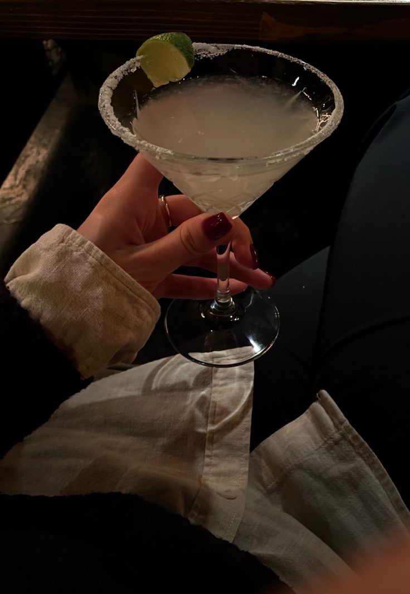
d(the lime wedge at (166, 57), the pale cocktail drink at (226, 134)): 4.5 centimeters.
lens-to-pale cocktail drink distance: 33.6 centimeters.
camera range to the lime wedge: 32.5 centimeters.
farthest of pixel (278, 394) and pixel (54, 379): Pixel (278, 394).
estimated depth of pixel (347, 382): 33.9 centimeters.
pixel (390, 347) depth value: 33.0 centimeters.
